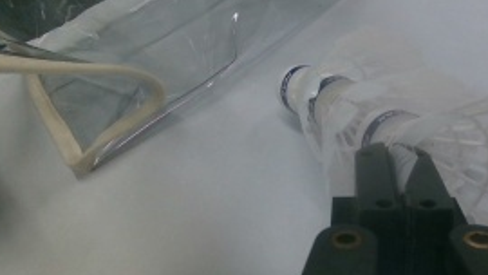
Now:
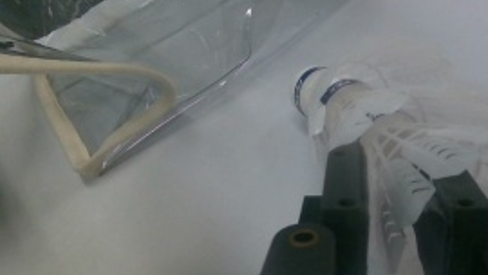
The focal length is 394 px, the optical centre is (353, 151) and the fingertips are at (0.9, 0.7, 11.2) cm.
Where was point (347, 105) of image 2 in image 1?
[335, 100]
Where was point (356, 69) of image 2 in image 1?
[342, 68]
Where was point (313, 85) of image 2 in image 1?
[300, 83]
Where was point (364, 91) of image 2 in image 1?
[350, 86]
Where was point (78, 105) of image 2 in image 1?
[70, 105]
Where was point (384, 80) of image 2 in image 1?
[368, 77]
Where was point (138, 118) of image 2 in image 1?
[128, 117]
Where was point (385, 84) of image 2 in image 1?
[370, 80]
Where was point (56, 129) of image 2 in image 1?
[50, 127]
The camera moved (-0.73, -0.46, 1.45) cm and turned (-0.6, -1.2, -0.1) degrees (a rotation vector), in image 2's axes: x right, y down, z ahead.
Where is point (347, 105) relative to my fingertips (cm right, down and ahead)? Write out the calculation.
Match in image 1: (335, 100)
Lens distortion: small
Corrected for the turn = (335, 100) rotated by (0.6, 1.2, 0.1) degrees = (343, 96)
Shift in y = 96 - 105 = -9 px, too small to triangulate
Depth by eye ≈ 14.6 cm
Right of the camera = (x - centre x) · depth / focal length = (347 - 353) · 14.6 / 394 = -0.2 cm
Down from the camera = (y - centre y) · depth / focal length = (105 - 151) · 14.6 / 394 = -1.7 cm
From the fingertips = (right, down, depth) - fingertips = (-0.2, -1.7, 14.6) - (0.9, 0.7, 11.2) = (-1.1, -2.4, 3.4) cm
Is that point where the fingertips would close? no
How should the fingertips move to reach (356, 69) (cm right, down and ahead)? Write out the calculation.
Match in image 1: (342, 68)
Lens distortion: small
Corrected for the turn = (342, 68) rotated by (0.6, 1.2, 0.1) degrees = (350, 64)
Shift in x = 350 - 356 = -6 px, too small to triangulate
Depth by eye ≈ 17.3 cm
Right of the camera = (x - centre x) · depth / focal length = (356 - 353) · 17.3 / 394 = 0.1 cm
Down from the camera = (y - centre y) · depth / focal length = (69 - 151) · 17.3 / 394 = -3.6 cm
From the fingertips = (right, down, depth) - fingertips = (0.1, -3.6, 17.3) - (0.9, 0.7, 11.2) = (-0.8, -4.3, 6.1) cm
Is that point where the fingertips would close? no
